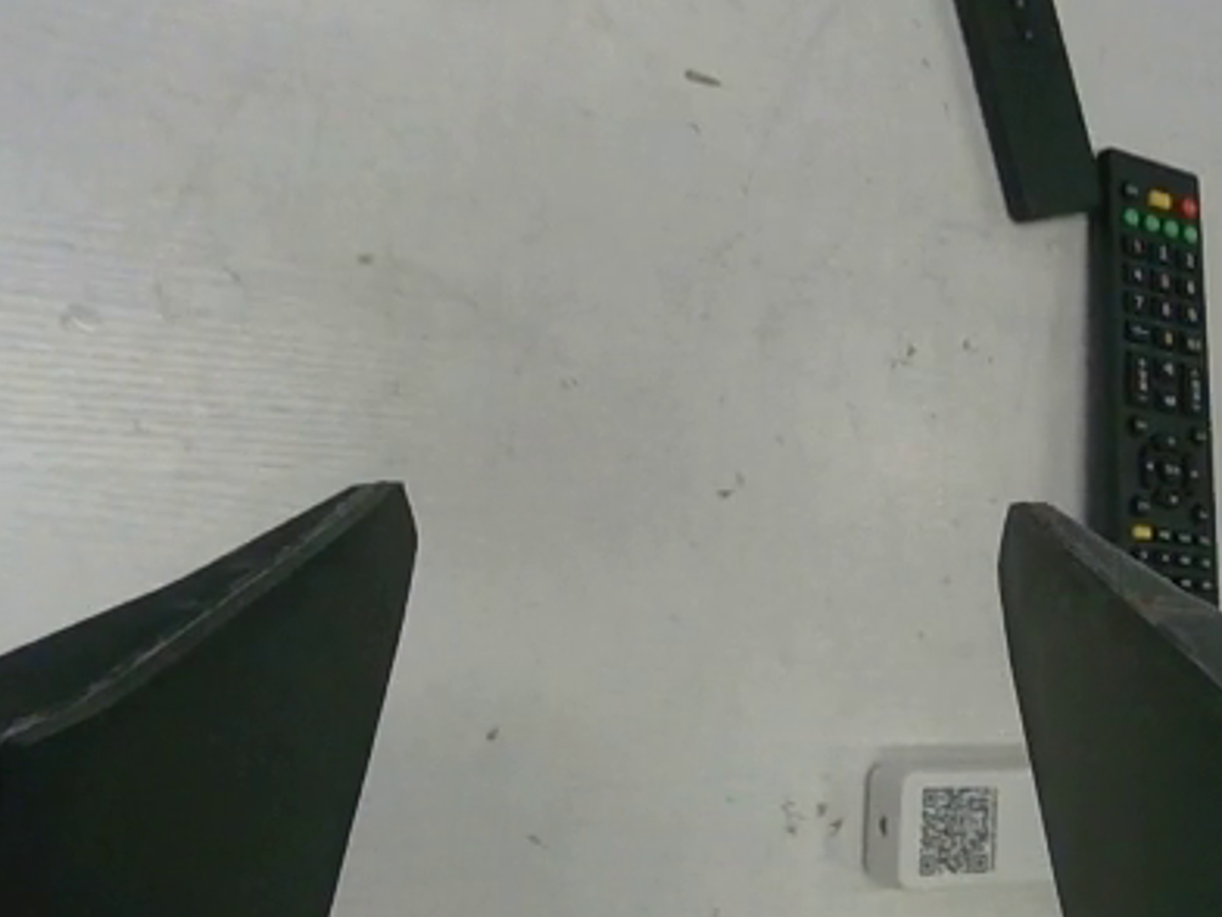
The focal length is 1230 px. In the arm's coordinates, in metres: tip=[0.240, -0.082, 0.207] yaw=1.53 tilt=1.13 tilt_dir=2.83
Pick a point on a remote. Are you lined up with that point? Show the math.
Remote: pixel (1020, 73)
Spot straight below the gripper: (365, 558)
Error right in the image ≈ 0.215 m
Error up in the image ≈ 0.176 m
Image right, in the arm's axes = (cos(yaw), sin(yaw)) = (cos(1.53), sin(1.53)) = (0.041, 0.999)
Image up, in the arm's axes = (-sin(yaw), cos(yaw)) = (-0.999, 0.041)
Move = error right · image right + error up · image up = 0.215 · (0.041, 0.999) + 0.176 · (-0.999, 0.041) = (-0.167, 0.222) m
New position = tip + move = (0.240, -0.082) + (-0.167, 0.222) = (0.073, 0.140) m
Length of the move = √((-0.167)² + 0.222²) = 0.278 m
Lined up (within 0.02 m)? 0.278 ≥ 0.02, so no
